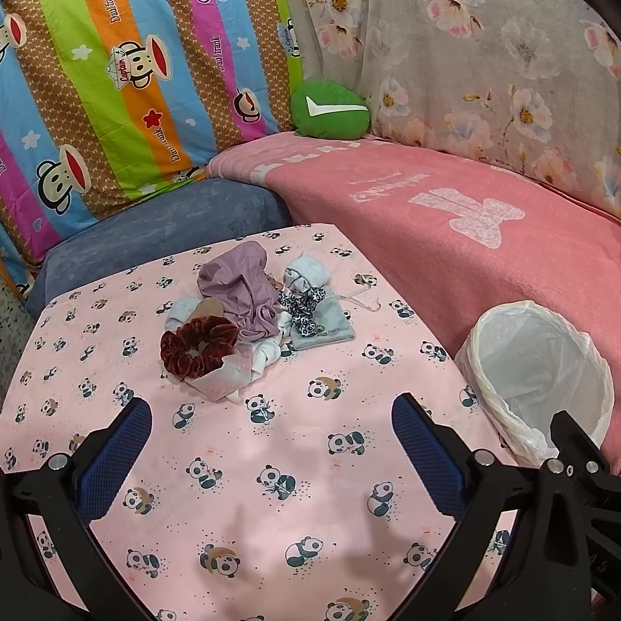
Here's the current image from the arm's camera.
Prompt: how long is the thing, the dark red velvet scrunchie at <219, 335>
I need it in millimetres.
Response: 89 millimetres.

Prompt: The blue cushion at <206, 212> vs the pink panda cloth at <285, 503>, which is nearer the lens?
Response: The pink panda cloth.

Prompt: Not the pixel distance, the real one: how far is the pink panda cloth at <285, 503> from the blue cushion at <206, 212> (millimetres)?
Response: 728 millimetres.

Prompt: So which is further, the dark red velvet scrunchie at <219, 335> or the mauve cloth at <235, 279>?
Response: The mauve cloth.

